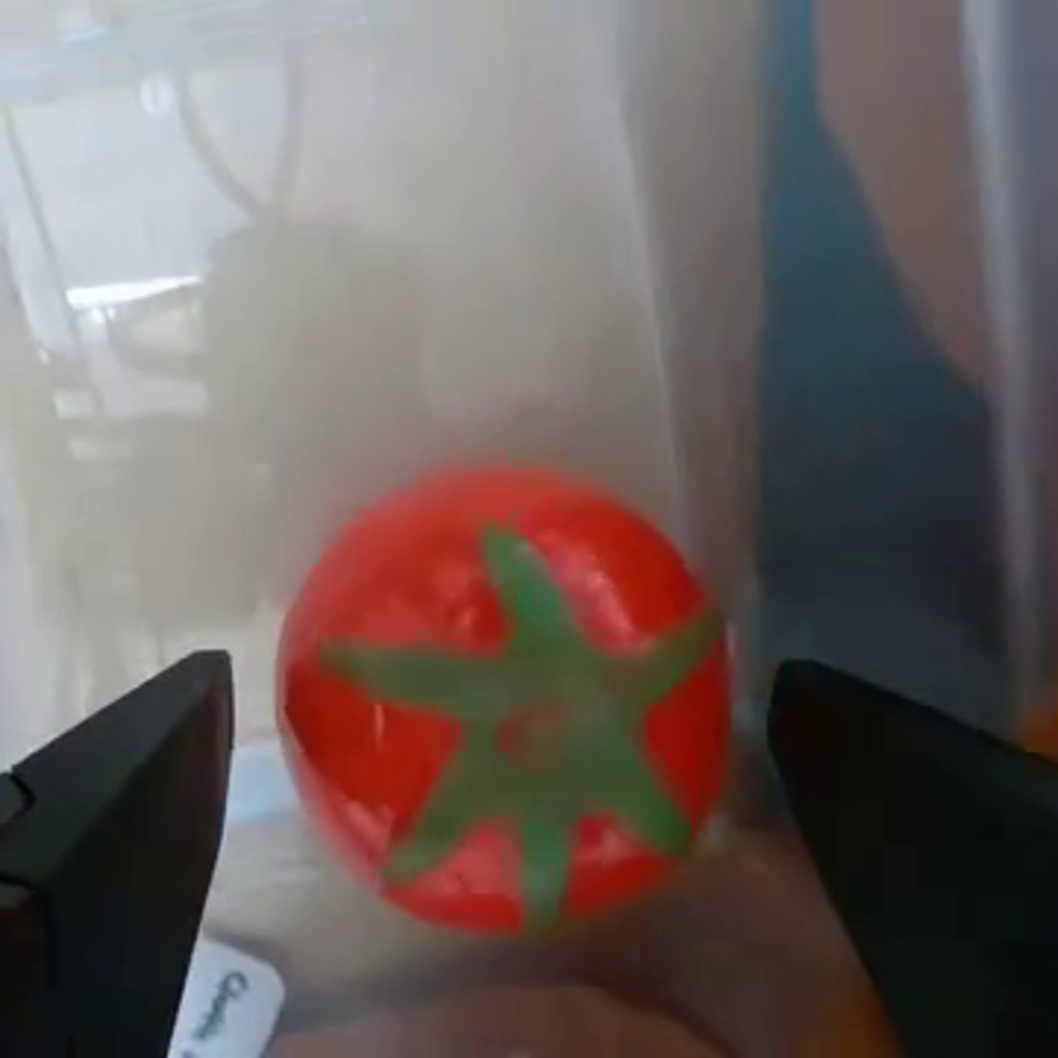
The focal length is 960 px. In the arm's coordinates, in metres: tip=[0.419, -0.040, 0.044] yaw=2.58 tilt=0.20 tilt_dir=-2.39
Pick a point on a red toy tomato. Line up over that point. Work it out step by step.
Red toy tomato: pixel (504, 656)
Where the gripper would land: (497, 700)
Offset right in the picture: about 0.000 m
Offset up in the picture: about 0.007 m
Picture right, in the arm's axes = (cos(yaw), sin(yaw)) = (cos(2.58), sin(2.58)) = (-0.846, 0.533)
Picture up, in the arm's axes = (-sin(yaw), cos(yaw)) = (-0.533, -0.846)
Move = offset right * picture right + offset up * picture up = 0.000 * (-0.846, 0.533) + 0.007 * (-0.533, -0.846) = (-0.004, -0.006) m
Target = tip + move = (0.419, -0.040) + (-0.004, -0.006) = (0.415, -0.046) m
Length of the move = sqrt((-0.004)^2 + (-0.006)^2) = 0.007 m
Lined up already (within 0.02 m)? 0.007 < 0.02, so yes
